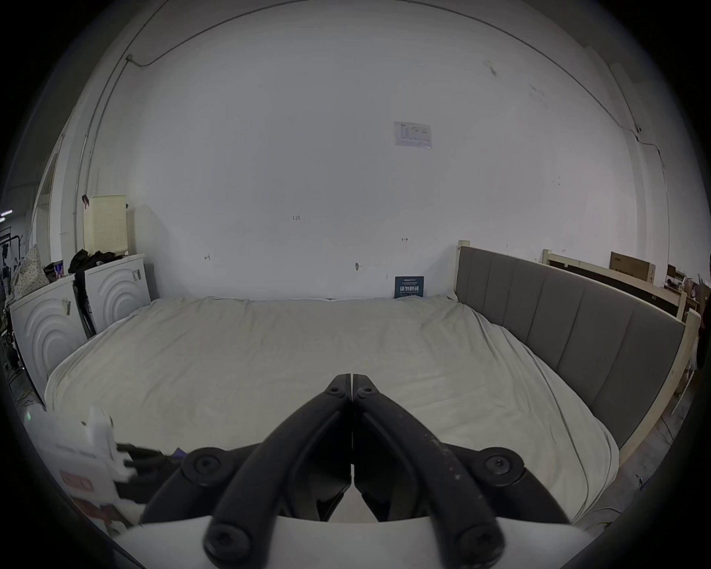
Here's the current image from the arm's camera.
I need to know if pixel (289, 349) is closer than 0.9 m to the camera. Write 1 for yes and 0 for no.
1
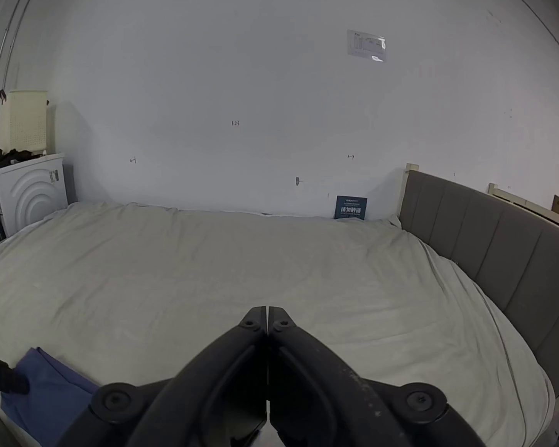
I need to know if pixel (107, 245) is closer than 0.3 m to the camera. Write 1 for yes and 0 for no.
0
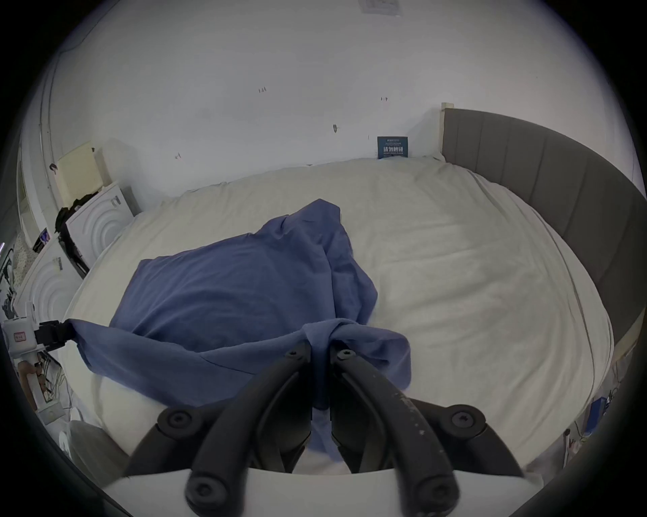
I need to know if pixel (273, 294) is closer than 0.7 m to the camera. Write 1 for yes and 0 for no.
1
